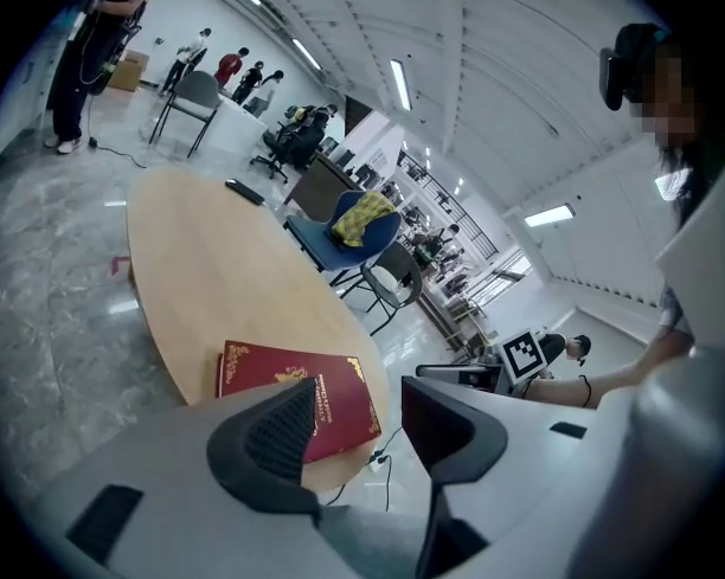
sensor-to-book near (x=267, y=371) distance	0.2 m
pixel (x=270, y=174) distance from viewpoint	2.3 m
pixel (x=501, y=212) vs pixel (x=262, y=340) farther	Pixel (x=501, y=212)
depth of pixel (x=354, y=341)	0.5 m
pixel (x=428, y=321) distance from lens	3.3 m
range to pixel (x=292, y=148)	2.1 m
